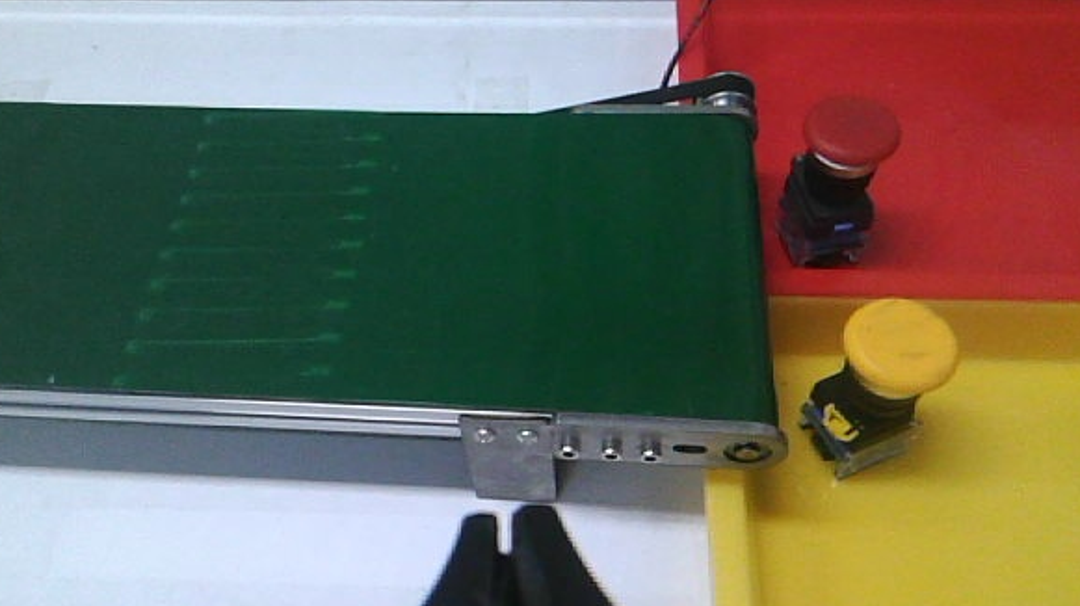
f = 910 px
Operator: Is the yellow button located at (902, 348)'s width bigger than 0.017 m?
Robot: Yes.
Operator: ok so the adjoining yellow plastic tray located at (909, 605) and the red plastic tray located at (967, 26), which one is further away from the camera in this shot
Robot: red plastic tray
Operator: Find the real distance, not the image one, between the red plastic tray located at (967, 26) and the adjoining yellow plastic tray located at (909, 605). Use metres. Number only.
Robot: 0.341
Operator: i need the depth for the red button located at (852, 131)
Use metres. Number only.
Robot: 0.375
